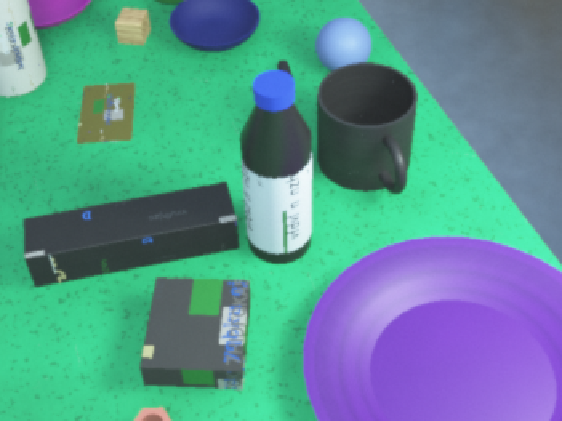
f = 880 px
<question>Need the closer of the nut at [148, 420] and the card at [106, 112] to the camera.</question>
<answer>The nut, it seems.</answer>
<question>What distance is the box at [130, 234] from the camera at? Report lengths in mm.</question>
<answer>Estimated at 717mm.</answer>
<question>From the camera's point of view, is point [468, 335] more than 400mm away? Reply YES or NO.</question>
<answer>YES.</answer>
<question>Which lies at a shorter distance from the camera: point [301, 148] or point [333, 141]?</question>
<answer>It looks like point [301, 148] is nearer.</answer>
